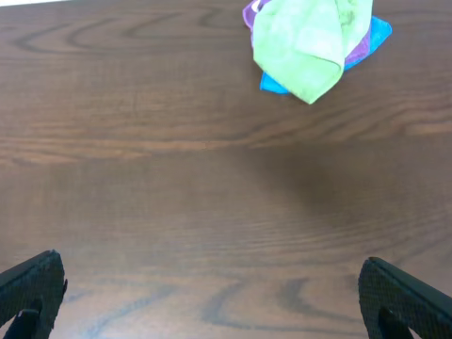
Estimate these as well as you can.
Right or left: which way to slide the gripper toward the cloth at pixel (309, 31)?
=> Easy: right.
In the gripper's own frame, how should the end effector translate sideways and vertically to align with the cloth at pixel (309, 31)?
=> Shift 0.142 meters right and 0.069 meters up.
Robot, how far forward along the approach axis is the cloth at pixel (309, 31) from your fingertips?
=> That'd be 0.411 meters.
